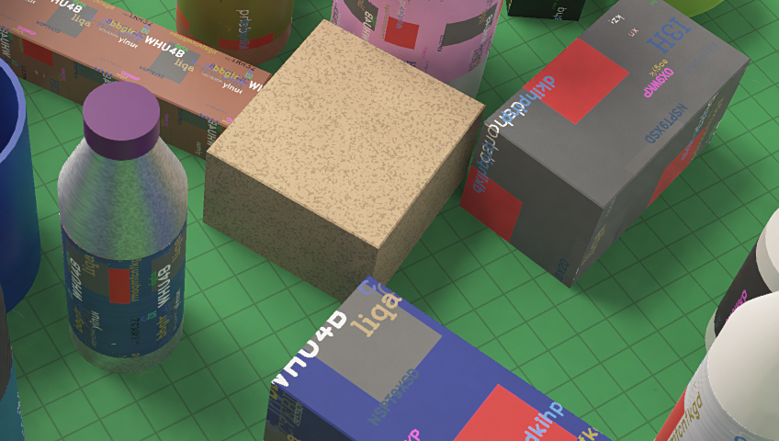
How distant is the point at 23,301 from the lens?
72.0 cm

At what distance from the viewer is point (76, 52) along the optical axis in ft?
2.52

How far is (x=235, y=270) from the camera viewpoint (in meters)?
0.75

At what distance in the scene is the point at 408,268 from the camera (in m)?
0.76

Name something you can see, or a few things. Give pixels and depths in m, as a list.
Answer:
- bottle (123, 233): 0.611 m

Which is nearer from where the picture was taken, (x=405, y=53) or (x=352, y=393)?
(x=352, y=393)

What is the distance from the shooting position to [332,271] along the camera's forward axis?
72.7 centimetres

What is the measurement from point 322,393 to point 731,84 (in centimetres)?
28.8

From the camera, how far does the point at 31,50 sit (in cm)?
77.3

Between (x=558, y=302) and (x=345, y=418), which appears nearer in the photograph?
(x=345, y=418)

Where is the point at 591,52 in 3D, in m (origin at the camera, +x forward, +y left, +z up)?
(0.764, -0.103, 0.086)

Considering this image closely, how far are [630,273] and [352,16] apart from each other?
7.73 inches

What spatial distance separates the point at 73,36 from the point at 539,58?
26.4 centimetres

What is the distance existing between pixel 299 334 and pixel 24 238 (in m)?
0.14

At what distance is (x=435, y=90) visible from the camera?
2.464 feet

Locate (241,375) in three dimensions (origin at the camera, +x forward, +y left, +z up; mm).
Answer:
(713, 71, -74)

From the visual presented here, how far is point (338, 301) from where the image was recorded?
0.74 metres
